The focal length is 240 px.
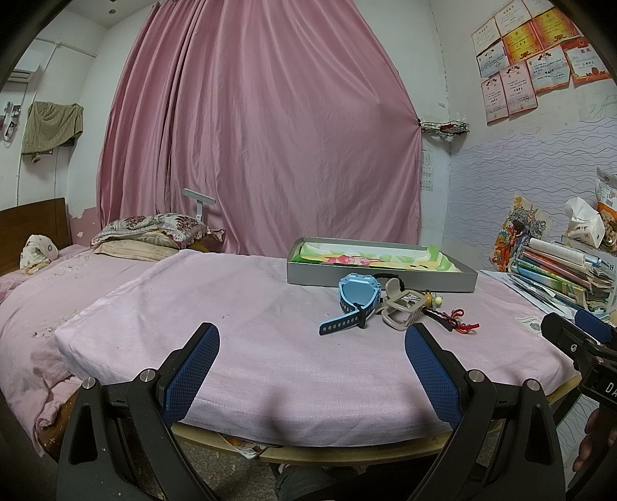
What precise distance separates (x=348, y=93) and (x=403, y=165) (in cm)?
57.1

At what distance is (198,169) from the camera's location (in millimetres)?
1335

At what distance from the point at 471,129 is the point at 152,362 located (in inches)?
64.33

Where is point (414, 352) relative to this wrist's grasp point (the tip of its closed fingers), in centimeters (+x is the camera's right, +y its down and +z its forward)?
(4.9, 0.9, -3.3)

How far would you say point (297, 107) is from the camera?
121.4 centimetres

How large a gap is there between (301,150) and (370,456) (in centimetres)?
142.7

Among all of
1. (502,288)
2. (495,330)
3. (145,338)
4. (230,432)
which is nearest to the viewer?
(230,432)

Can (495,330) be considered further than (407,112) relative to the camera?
No

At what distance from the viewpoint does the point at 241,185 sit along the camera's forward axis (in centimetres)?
136.4

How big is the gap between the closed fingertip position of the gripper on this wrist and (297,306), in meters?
0.177

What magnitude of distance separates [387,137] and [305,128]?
0.499 m

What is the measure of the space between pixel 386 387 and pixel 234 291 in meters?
0.241

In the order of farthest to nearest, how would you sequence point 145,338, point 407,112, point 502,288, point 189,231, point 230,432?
point 407,112 → point 189,231 → point 502,288 → point 145,338 → point 230,432

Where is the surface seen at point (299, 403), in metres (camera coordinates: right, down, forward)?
(-0.008, 0.105, 0.151)

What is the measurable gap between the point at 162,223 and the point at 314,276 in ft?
3.398

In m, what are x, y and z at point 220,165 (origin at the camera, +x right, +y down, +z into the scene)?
(-0.544, -0.569, 1.285)

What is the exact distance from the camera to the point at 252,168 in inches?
52.83

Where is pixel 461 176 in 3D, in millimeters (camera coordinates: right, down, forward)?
(942, -519, 1186)

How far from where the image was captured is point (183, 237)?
100.8cm

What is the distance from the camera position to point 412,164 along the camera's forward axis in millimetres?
1294

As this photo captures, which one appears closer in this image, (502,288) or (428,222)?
(502,288)

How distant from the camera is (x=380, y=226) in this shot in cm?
140.8

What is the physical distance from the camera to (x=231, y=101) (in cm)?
120.7

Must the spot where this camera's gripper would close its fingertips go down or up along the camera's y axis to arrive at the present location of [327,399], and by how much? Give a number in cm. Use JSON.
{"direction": "down", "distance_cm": 7.0}

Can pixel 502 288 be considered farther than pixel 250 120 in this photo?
No

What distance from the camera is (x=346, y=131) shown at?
4.107 ft

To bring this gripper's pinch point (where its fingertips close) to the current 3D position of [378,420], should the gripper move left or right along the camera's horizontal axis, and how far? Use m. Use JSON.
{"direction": "right", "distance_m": 0.050}
